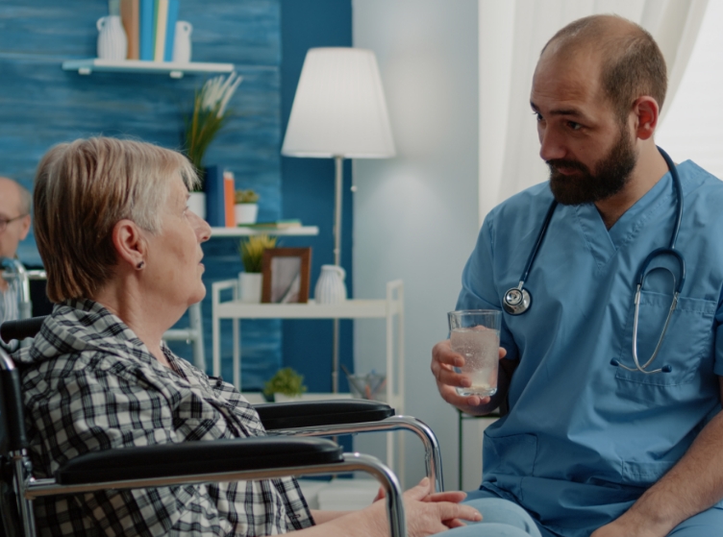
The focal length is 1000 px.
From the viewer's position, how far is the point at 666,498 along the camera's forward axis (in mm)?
1502

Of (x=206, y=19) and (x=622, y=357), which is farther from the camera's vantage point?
(x=206, y=19)

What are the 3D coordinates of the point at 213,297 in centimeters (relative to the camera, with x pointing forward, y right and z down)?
(349, -52, 10)

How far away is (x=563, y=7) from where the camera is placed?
9.69 feet

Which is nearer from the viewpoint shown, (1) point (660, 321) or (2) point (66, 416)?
(2) point (66, 416)

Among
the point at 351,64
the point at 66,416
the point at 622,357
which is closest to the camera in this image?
the point at 66,416

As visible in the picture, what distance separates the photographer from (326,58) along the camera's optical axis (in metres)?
3.55

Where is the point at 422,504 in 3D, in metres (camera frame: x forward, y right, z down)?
(1.31, 0.08, 0.31)

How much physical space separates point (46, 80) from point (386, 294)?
4.96ft

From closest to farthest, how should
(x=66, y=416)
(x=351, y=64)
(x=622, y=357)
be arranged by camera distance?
(x=66, y=416)
(x=622, y=357)
(x=351, y=64)

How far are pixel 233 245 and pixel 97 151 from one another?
2637 mm

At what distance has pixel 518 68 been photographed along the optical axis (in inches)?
123

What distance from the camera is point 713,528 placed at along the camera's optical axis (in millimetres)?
1481

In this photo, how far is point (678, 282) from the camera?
163 cm

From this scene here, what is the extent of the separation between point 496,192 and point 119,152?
2156 mm

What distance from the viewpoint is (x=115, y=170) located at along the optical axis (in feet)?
4.28

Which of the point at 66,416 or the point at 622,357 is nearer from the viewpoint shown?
the point at 66,416

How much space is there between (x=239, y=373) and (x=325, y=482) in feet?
1.93

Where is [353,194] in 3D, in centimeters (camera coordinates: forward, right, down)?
(410, -3, -30)

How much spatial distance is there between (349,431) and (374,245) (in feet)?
8.39

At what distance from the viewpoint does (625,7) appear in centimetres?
274

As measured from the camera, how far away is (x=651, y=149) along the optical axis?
1763mm

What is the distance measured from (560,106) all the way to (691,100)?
143 cm
